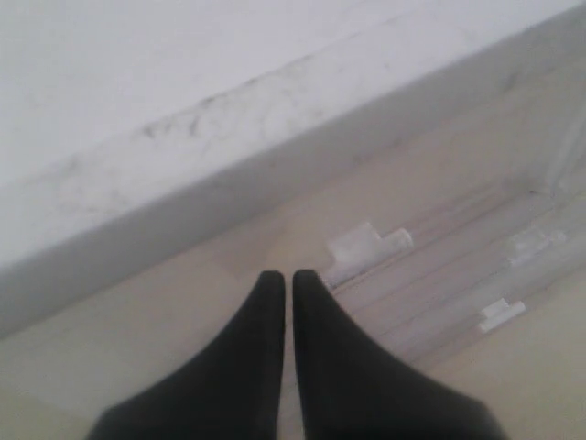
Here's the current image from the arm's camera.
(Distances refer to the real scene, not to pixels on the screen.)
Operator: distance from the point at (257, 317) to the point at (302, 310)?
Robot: 11mm
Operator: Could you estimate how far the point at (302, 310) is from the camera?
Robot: 95mm
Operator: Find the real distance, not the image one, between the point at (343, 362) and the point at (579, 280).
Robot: 286mm
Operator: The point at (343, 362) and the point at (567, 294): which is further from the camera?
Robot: the point at (567, 294)
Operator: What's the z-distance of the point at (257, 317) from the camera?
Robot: 89mm
